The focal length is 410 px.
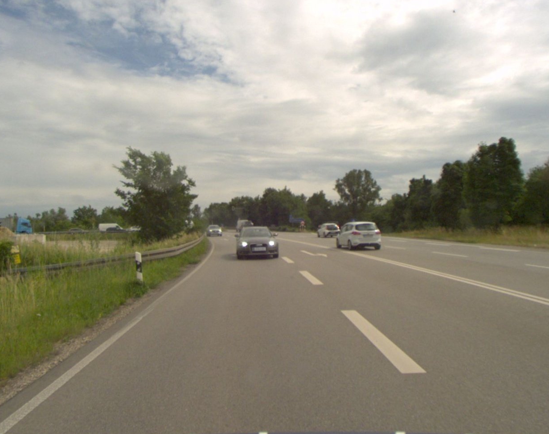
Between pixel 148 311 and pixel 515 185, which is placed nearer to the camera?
pixel 148 311

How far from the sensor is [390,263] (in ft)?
50.8

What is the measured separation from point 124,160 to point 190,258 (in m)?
17.6

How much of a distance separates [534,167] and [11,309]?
5077 cm

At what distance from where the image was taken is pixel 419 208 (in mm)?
56602

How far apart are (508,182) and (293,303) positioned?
3253 cm

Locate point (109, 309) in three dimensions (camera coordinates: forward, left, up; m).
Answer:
(7.73, 3.22, -1.80)

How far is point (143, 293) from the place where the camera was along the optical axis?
357 inches

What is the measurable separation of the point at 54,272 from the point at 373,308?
9294 millimetres

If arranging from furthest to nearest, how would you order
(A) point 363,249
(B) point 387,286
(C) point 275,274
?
(A) point 363,249
(C) point 275,274
(B) point 387,286

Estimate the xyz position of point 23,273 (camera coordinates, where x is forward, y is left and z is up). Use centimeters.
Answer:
(1140, 720, -163)

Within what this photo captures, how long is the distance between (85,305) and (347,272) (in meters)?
8.03

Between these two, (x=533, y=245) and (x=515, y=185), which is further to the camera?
(x=515, y=185)

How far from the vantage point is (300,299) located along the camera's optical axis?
29.3ft

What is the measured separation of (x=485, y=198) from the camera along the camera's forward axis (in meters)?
34.7

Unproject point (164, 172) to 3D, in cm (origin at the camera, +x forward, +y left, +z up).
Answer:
(3015, 823, 326)

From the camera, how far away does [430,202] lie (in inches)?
2189

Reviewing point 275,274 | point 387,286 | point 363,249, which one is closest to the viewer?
point 387,286

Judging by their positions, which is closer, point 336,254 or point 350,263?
point 350,263

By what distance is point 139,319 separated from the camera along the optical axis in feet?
23.4

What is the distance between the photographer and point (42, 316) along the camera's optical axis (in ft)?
23.8

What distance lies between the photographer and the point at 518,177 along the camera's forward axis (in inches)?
1377

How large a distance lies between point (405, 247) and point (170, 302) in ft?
61.8
